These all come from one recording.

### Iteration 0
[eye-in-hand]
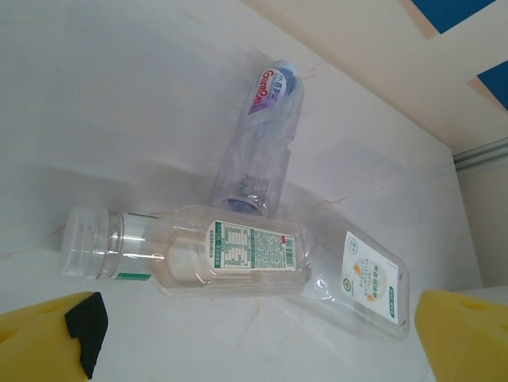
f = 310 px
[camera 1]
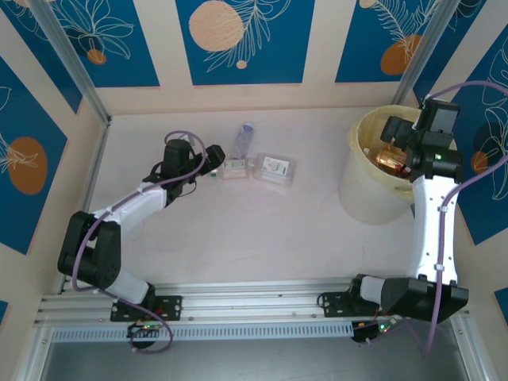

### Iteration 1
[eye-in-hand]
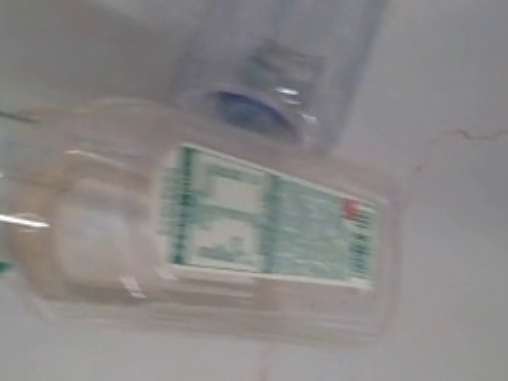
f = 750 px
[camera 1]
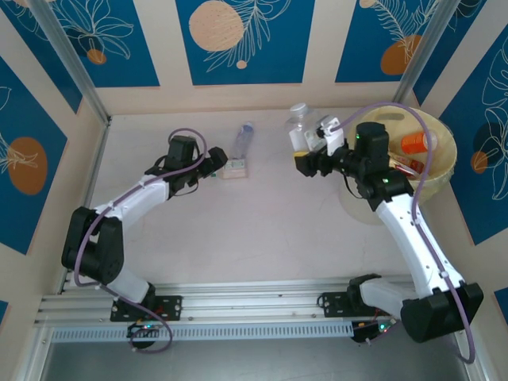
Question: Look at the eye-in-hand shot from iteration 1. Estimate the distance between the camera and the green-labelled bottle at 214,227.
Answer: 18.3 cm

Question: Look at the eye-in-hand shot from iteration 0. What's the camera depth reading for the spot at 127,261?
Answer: 17.5 cm

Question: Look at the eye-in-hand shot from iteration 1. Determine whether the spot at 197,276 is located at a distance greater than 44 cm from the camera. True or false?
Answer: False

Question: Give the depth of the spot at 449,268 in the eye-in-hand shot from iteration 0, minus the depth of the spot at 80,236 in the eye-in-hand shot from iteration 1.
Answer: 35.2 cm

